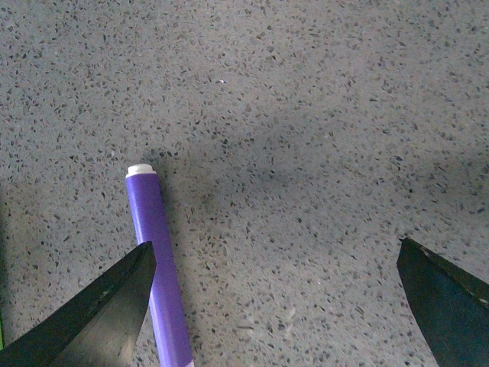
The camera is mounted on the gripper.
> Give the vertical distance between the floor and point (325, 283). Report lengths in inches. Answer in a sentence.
Measured up from the floor, point (325, 283) is at 0.0 inches.
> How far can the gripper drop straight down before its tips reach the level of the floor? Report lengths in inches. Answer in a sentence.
The tool tip's height over the floor is 2.0 inches.
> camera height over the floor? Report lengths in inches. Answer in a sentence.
The camera is 6.0 inches above the floor.
